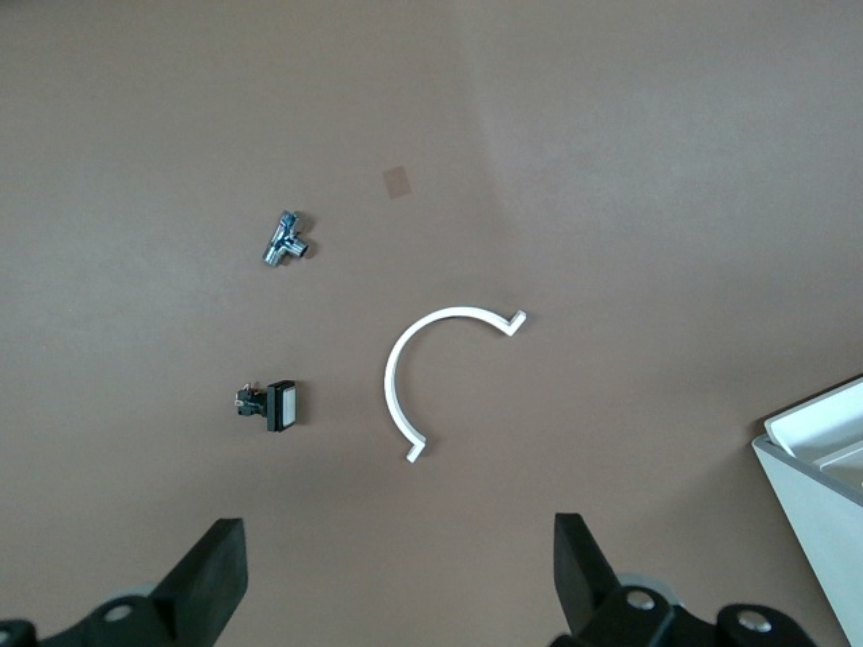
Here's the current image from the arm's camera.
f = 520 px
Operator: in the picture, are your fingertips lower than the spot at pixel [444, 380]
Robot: Yes.
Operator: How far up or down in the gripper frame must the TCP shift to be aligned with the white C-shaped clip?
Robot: I'd say 1.9 in up.
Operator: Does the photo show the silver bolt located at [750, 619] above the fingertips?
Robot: No.
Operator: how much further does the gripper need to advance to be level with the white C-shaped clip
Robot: About 15.3 in along the axis.
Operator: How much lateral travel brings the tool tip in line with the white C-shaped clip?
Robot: My estimate is 1.5 in right.
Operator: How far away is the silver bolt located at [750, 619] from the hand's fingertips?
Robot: Estimated at 3.8 in.
